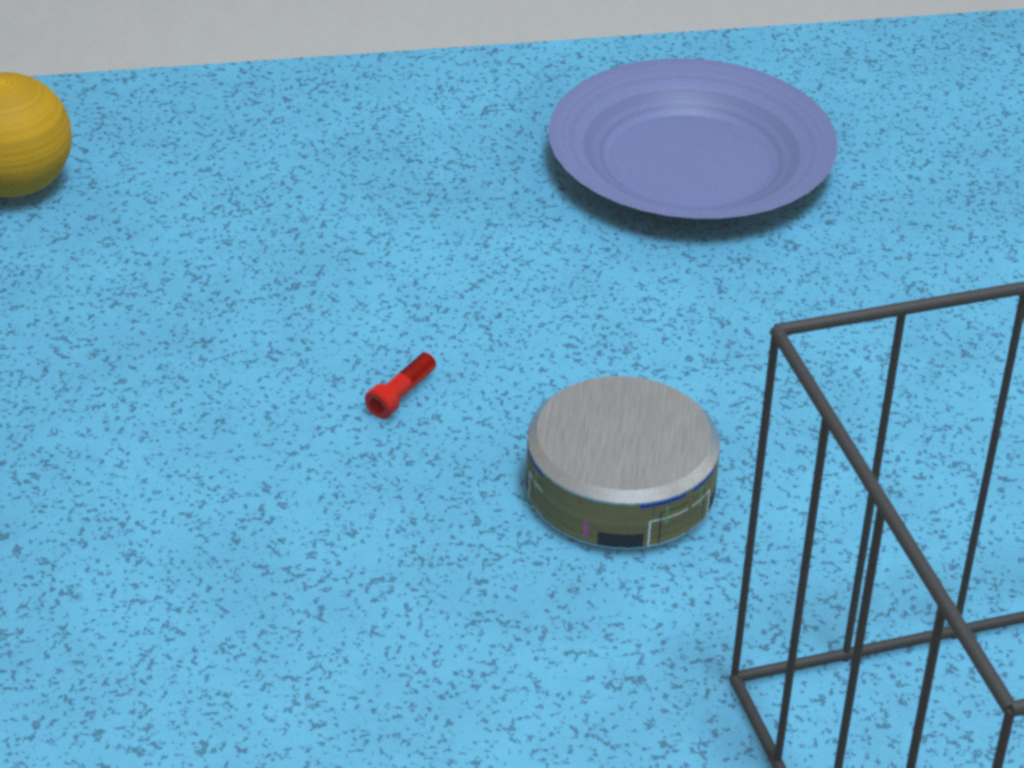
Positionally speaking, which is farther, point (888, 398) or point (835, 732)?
point (835, 732)

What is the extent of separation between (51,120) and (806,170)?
0.391 meters

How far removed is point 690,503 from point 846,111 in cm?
36.6

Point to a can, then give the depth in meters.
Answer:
(622,462), 0.998 meters

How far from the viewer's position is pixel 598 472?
993mm

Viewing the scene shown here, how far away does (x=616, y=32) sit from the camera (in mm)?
2998

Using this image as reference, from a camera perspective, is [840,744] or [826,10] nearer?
[840,744]

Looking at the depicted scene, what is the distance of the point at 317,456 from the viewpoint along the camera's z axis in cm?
105.0

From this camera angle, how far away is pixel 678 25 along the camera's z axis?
3.015 m

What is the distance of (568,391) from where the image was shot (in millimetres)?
1034

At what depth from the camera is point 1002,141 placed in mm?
1263

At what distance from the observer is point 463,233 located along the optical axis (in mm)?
1185

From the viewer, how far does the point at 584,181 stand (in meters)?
1.189

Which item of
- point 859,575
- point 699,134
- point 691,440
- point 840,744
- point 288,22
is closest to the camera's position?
point 840,744

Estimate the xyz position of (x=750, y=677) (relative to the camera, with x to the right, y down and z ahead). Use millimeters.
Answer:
(98, 120, 945)

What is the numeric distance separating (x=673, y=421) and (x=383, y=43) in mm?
2011

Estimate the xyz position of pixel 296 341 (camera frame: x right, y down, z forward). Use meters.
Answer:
(-0.104, -0.021, 1.114)

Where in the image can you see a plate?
[693, 138]

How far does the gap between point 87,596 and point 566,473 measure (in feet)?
0.690
